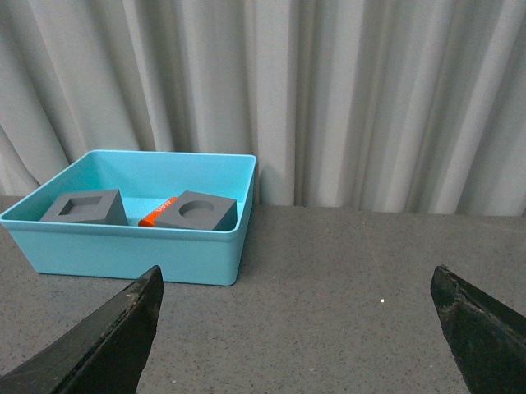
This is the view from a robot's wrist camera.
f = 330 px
The axial distance from the jaws to the light-blue box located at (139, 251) is 10.3 in.
The TCP must translate sideways to align with the light-blue box, by 6.8 in left.
To grasp the round-recess cube, the jaws have to slide left.
